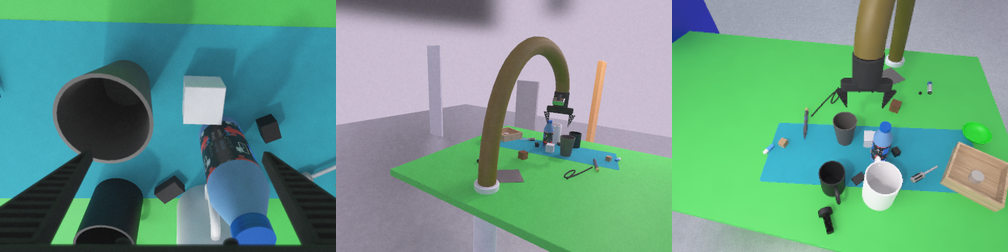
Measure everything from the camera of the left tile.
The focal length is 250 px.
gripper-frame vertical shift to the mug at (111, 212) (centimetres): 13.6 down
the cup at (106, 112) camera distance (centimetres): 26.0
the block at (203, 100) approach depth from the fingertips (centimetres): 11.3
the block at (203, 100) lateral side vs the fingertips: right
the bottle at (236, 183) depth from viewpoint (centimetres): 19.7
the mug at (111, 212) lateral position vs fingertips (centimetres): 7.8 left
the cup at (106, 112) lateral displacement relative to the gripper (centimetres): 7.5 left
